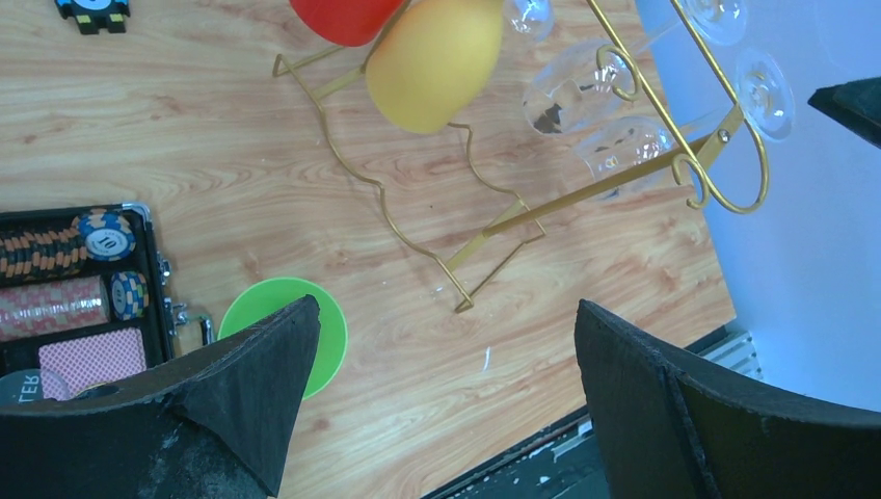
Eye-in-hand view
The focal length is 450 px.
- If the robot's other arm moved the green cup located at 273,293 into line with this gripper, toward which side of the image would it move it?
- right
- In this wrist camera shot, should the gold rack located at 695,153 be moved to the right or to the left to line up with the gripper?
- left
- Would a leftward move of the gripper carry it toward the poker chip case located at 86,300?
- yes
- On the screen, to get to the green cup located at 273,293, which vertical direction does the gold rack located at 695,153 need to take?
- down
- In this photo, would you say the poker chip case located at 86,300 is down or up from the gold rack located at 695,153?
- down
